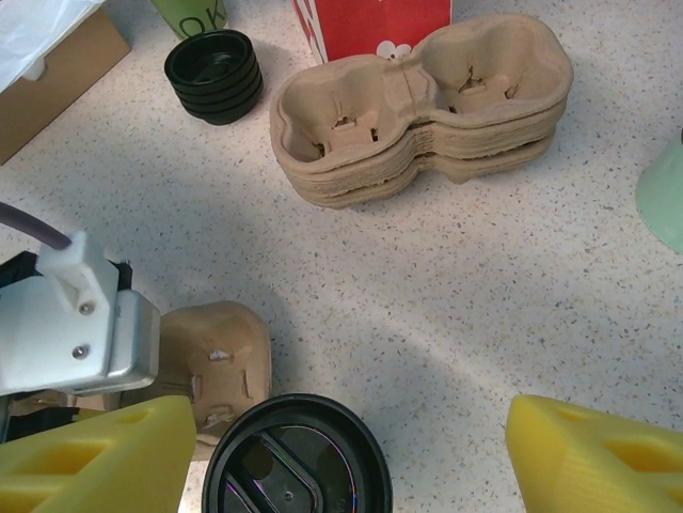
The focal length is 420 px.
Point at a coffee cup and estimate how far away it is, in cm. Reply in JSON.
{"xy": [297, 460], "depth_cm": 18.5}
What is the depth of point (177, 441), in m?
0.09
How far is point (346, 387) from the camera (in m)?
0.31
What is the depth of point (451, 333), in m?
0.32
